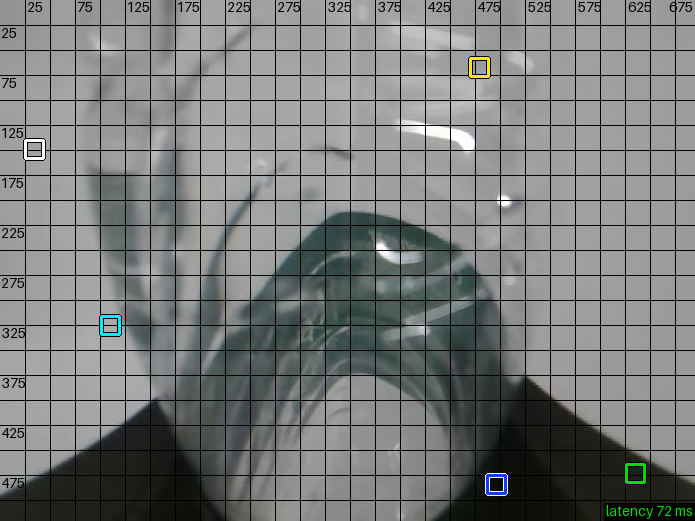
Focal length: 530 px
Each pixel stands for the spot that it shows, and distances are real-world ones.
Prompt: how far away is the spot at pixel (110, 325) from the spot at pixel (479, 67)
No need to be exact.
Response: ~30 centimetres

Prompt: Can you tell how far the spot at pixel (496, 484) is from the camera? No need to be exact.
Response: ~9 centimetres

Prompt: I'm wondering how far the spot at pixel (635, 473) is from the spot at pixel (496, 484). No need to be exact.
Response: ~3 centimetres

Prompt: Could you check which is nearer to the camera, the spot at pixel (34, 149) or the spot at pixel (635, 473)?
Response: the spot at pixel (635, 473)

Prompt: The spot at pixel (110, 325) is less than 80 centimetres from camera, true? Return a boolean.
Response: true

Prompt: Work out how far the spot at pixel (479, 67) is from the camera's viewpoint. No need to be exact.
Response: ~34 centimetres

